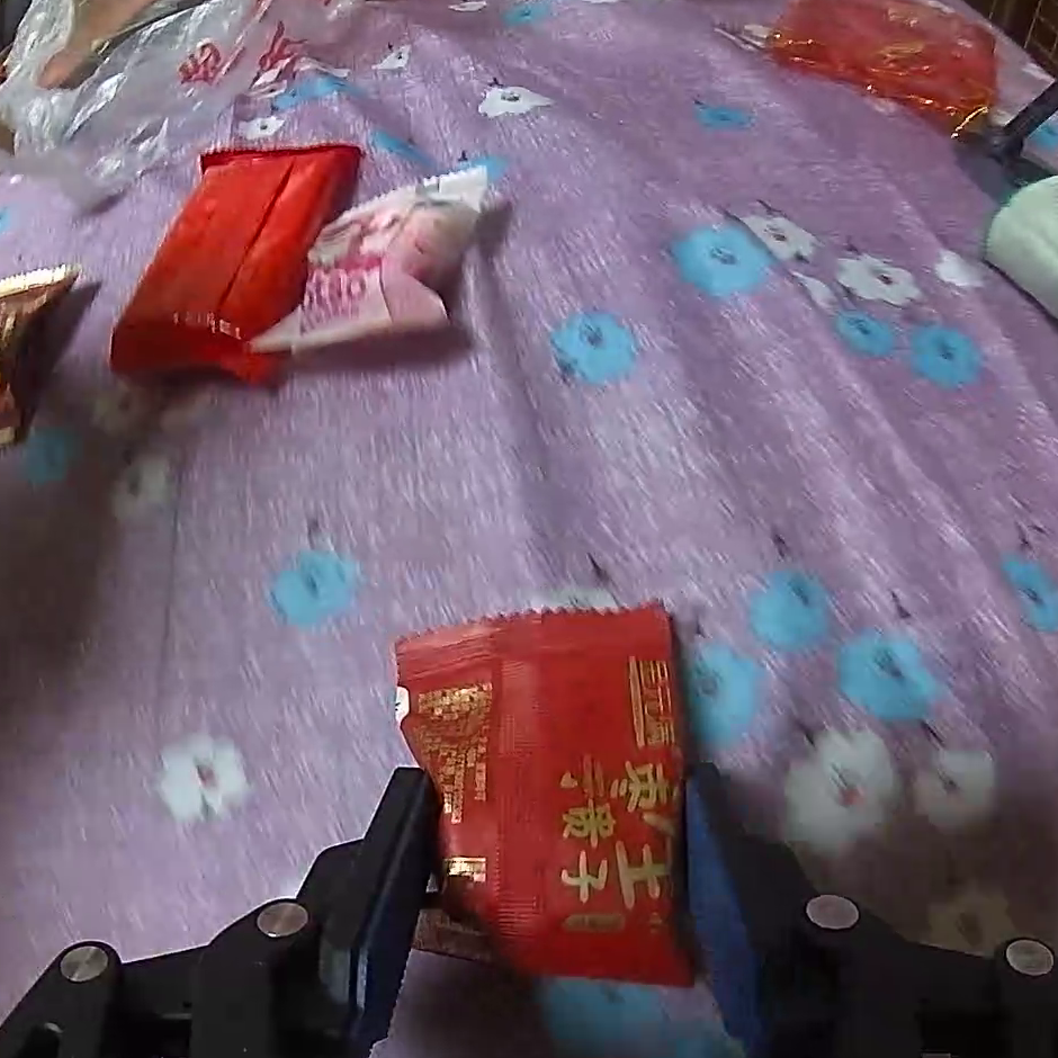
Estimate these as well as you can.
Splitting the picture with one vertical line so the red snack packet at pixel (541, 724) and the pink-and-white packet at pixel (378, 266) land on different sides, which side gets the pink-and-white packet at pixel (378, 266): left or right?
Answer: left
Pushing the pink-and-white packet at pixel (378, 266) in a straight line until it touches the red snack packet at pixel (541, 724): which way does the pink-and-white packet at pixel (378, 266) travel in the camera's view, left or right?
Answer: right
